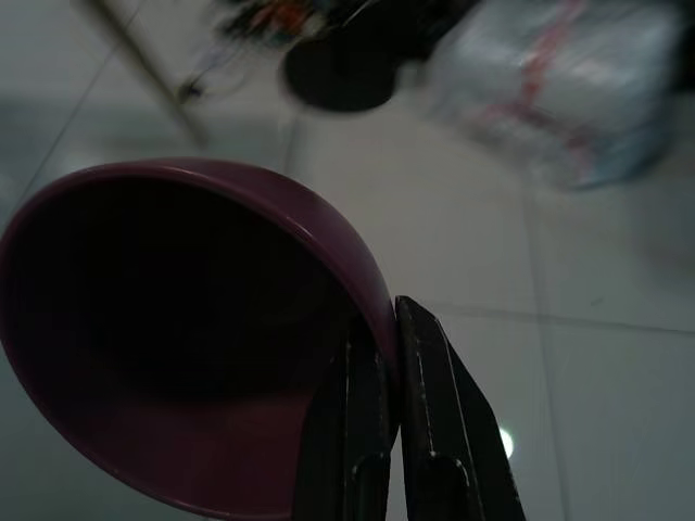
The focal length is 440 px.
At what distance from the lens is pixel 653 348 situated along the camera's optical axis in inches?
31.73

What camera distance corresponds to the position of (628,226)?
931 millimetres

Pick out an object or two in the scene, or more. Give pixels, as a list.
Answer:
- dark purple bowl (163, 326)

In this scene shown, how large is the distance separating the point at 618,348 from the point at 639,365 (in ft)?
0.138

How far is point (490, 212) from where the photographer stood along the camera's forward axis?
3.054 ft

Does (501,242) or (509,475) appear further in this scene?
(501,242)

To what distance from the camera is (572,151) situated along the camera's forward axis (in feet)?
3.057

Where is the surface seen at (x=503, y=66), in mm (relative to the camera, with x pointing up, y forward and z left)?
(387, 884, -299)

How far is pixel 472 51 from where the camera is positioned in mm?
903

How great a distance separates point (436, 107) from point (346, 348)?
42.31 inches

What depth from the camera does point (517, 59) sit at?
86.7 cm

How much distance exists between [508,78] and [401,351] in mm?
942

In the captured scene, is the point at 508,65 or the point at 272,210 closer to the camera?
the point at 272,210

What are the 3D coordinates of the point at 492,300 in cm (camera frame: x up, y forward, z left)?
(-7.2, 83.1, -26.0)

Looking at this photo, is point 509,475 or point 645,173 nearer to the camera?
point 509,475

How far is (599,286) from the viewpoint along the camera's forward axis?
85.4 centimetres

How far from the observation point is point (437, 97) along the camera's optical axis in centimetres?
104.7

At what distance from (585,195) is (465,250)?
1.051 feet
